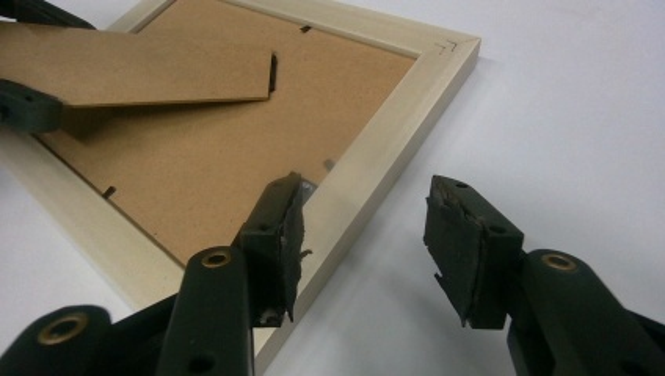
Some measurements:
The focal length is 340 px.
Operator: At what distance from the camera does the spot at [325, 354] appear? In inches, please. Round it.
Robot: Approx. 5 inches
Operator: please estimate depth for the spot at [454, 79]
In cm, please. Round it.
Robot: Approx. 17 centimetres
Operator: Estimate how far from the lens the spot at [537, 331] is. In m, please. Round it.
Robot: Approx. 0.06 metres
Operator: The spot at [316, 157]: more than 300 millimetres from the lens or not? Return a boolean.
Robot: False
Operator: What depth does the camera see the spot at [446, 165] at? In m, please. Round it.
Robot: Approx. 0.17 metres
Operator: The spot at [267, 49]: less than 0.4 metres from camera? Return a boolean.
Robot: True
